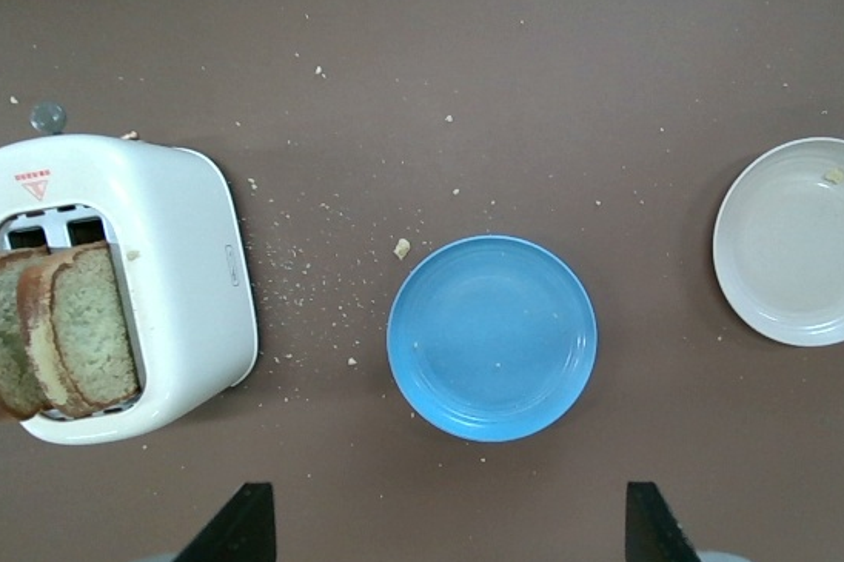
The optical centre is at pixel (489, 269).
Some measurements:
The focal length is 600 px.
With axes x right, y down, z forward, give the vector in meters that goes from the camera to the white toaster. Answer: (-0.294, -0.055, 0.409)
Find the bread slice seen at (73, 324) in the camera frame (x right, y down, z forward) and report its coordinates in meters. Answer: (-0.267, 0.035, 0.378)
